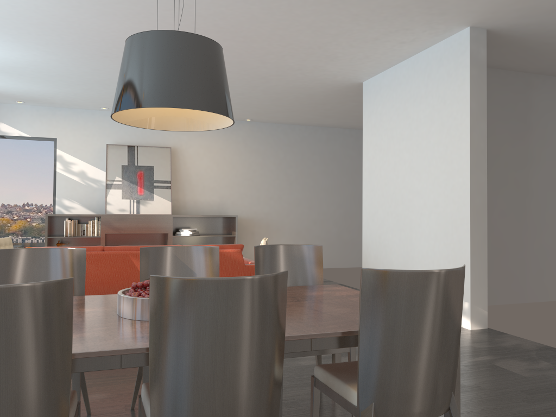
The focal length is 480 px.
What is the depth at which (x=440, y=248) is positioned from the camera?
17.7ft

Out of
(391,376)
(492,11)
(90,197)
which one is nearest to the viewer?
(391,376)

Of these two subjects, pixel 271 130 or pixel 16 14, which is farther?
pixel 271 130

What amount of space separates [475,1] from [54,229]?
25.2 feet

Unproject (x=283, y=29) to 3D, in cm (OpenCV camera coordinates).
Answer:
(6, -187, 514)

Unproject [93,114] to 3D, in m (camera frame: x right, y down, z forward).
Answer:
(-3.52, -1.70, 9.16)

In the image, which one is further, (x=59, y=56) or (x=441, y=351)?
(x=59, y=56)

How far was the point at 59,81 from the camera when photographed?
719cm

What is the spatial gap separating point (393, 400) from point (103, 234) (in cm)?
762

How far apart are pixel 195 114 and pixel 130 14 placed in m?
2.85

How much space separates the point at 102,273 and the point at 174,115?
2.66 meters

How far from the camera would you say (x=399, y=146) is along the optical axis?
6211mm

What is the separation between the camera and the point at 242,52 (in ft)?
19.3

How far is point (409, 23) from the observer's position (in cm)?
496

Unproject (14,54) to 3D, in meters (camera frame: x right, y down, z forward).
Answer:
(-3.27, -1.87, 5.98)

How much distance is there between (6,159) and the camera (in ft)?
28.7

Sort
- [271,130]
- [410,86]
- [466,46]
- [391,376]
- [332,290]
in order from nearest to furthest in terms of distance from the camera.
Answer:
[391,376]
[332,290]
[466,46]
[410,86]
[271,130]

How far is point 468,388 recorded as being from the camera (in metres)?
3.26

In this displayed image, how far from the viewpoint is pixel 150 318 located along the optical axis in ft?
5.08

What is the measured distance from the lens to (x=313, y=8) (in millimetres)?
4610

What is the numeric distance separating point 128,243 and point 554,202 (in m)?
6.89

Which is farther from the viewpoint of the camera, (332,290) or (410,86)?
(410,86)

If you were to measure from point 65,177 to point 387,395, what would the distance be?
8.50m
